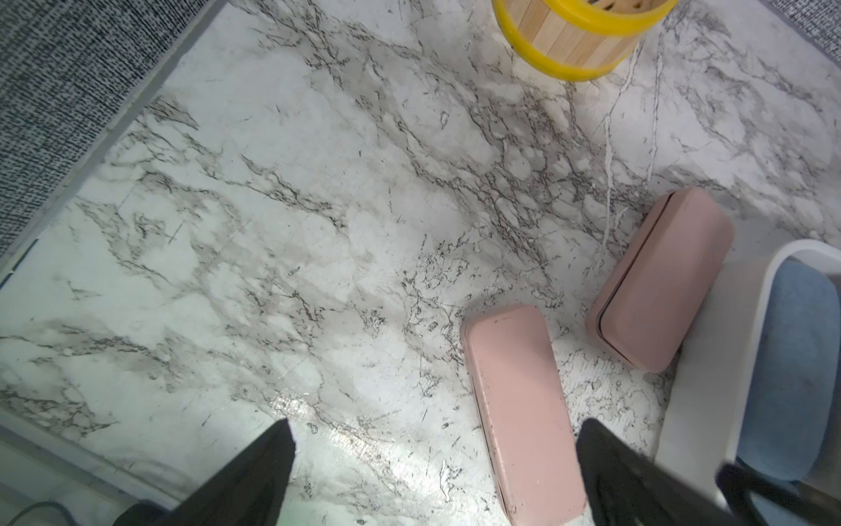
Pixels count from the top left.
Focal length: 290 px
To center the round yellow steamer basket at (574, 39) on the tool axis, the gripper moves 0.123 metres to the right and 0.137 metres up.
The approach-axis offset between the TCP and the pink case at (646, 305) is 0.146 metres.
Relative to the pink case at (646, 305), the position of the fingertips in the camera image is lower.
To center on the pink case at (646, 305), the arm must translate right.
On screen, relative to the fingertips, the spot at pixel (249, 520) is lower.
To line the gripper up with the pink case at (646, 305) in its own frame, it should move 0.185 metres to the right and 0.051 metres down.
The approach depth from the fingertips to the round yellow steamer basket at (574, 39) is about 0.242 metres.
